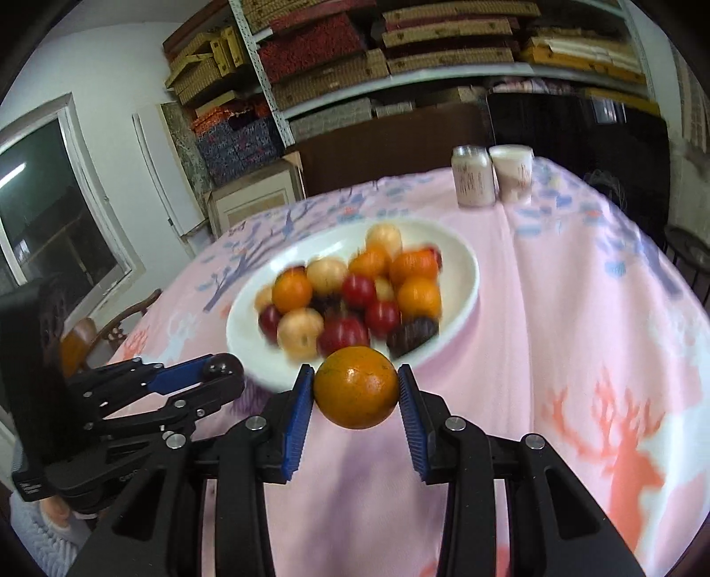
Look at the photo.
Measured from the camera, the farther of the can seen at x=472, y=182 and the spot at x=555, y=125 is the spot at x=555, y=125.
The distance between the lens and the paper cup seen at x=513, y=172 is 32.2 centimeters.
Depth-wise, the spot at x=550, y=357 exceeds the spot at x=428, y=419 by 8.1 centimeters.
